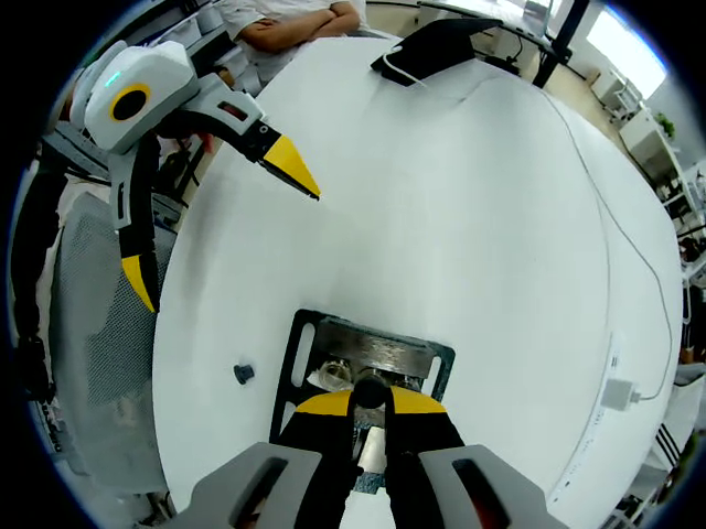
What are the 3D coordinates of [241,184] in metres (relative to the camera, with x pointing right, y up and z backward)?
(-0.136, 0.105, -0.215)

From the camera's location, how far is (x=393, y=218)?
202 mm

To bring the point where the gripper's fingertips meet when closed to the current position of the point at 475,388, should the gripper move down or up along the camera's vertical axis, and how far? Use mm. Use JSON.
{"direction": "down", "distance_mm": 35}

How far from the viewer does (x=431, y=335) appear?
18.6 cm

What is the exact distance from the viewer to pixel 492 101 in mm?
230

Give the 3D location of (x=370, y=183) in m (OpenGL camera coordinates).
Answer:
(0.004, 0.092, -0.209)

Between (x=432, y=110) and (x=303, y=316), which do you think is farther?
(x=432, y=110)

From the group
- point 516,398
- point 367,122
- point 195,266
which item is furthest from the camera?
point 367,122

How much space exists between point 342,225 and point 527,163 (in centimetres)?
24.1

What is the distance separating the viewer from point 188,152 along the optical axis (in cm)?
93.5

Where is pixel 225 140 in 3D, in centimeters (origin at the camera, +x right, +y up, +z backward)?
(-9.0, 9.0, -11.0)

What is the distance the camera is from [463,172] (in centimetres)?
20.9

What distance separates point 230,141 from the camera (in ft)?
0.365

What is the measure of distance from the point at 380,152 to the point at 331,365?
20.3cm

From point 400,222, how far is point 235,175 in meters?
0.192

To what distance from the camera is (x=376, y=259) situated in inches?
7.74

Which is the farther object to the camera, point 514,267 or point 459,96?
point 459,96

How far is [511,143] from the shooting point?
8.51 inches

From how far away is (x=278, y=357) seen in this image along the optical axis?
185 mm

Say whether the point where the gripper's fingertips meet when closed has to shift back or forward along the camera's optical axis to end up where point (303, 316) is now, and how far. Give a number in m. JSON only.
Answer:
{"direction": "forward", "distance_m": 0.060}

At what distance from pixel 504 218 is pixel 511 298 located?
8.0cm

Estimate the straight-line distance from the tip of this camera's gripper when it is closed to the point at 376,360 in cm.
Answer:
1.9

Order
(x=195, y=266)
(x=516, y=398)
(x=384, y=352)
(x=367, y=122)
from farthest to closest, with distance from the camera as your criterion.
(x=367, y=122) → (x=195, y=266) → (x=516, y=398) → (x=384, y=352)

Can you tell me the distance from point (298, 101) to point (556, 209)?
0.354 metres

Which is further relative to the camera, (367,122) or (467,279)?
(367,122)

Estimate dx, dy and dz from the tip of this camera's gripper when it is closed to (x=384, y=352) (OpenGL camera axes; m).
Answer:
(0.008, 0.016, -0.017)

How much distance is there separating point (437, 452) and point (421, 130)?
279mm
